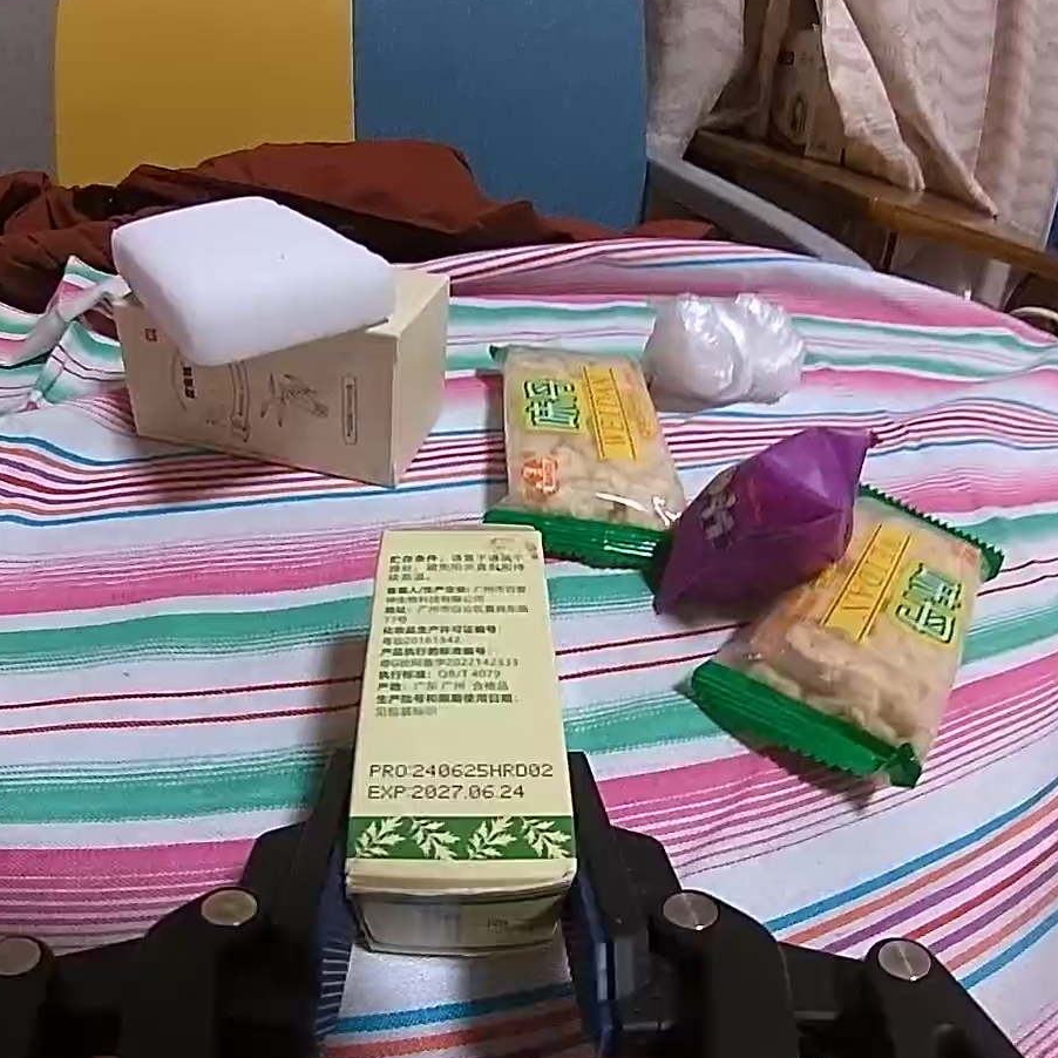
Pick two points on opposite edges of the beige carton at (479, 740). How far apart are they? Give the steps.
True size ≈ 2.9 cm
Opposite edges: (357, 740), (563, 740)
Size in pixels = 563 − 357 = 206 px
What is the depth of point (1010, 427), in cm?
27.2
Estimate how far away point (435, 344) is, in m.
0.21
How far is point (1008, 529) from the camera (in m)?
0.21
